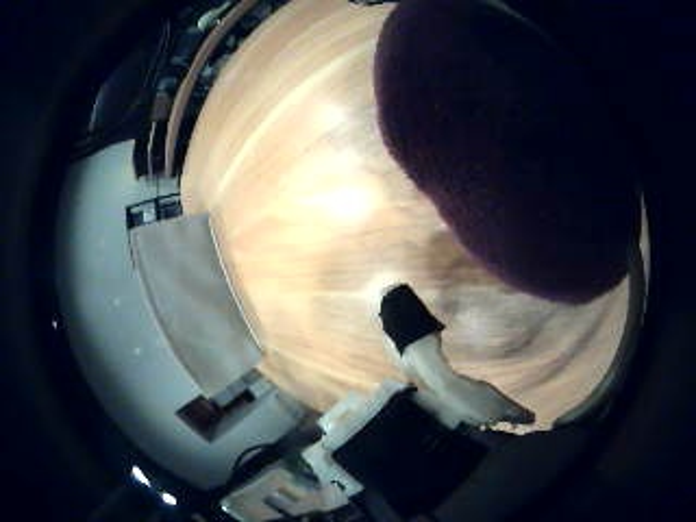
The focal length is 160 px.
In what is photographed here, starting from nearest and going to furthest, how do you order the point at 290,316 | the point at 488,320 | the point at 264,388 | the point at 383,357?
1. the point at 488,320
2. the point at 383,357
3. the point at 290,316
4. the point at 264,388

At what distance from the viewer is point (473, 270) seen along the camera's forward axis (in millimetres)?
69

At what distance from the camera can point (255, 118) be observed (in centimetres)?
11.4

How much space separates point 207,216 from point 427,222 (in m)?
0.344

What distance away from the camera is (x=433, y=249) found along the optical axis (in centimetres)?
7.7

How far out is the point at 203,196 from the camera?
252 millimetres

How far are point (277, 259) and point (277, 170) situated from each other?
0.271 feet

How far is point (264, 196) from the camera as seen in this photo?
0.136 m

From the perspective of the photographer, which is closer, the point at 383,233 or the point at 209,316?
the point at 383,233

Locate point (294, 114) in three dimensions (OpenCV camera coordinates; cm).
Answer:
(-3.8, -10.5, 9.2)

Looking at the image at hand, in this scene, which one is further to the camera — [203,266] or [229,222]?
[203,266]

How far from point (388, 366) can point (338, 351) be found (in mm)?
52

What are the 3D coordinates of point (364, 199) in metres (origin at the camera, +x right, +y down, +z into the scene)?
(0.011, -0.032, 0.088)

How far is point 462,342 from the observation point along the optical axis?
80mm

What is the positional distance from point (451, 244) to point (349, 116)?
0.297 ft

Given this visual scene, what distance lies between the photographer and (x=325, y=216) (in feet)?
0.349

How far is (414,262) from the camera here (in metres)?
0.085

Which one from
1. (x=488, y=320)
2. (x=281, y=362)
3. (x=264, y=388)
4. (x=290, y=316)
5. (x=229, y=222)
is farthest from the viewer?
(x=264, y=388)

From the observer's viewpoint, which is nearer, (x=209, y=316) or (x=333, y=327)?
(x=333, y=327)

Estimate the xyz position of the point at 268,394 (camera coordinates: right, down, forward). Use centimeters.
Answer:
(-152.1, 273.8, 238.3)

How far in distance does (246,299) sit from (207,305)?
0.077 m

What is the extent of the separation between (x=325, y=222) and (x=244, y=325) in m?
0.291

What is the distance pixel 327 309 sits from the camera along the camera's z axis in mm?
136
